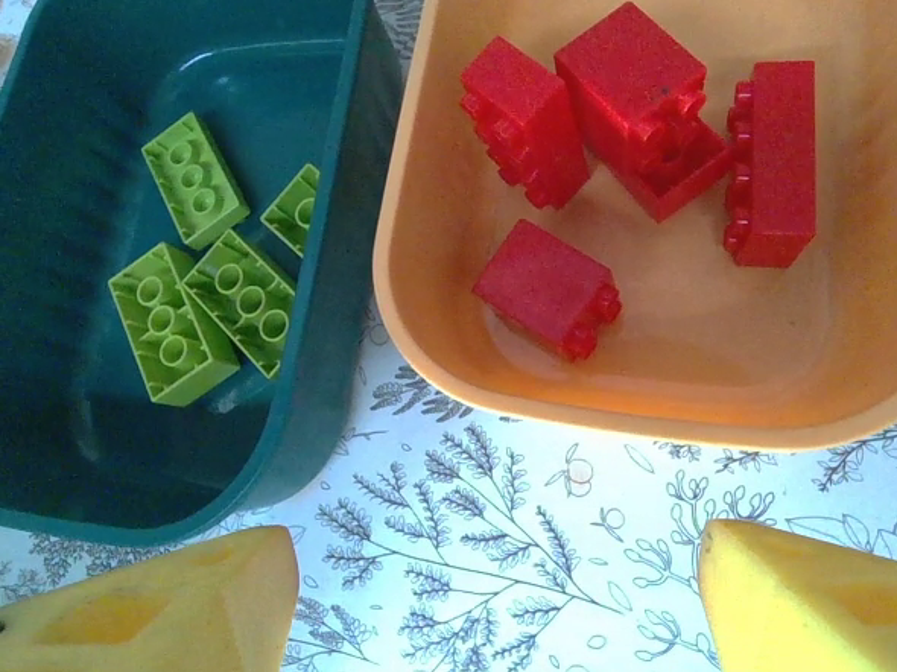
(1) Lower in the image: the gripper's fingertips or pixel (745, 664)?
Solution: pixel (745, 664)
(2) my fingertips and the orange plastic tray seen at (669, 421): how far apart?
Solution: ~3.0 in
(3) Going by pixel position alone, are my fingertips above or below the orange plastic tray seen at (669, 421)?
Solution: below
